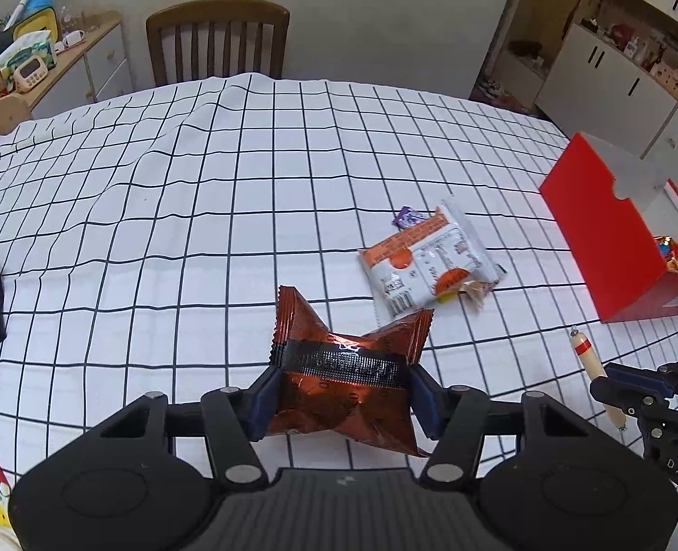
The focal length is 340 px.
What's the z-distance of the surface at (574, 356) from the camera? 25.8 centimeters
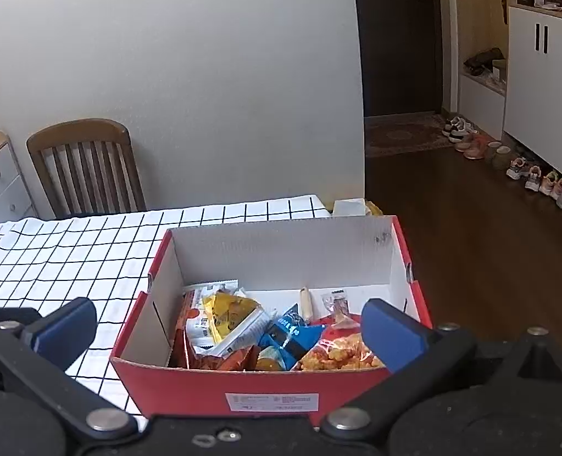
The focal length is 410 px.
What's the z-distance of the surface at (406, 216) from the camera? 190.0 centimeters
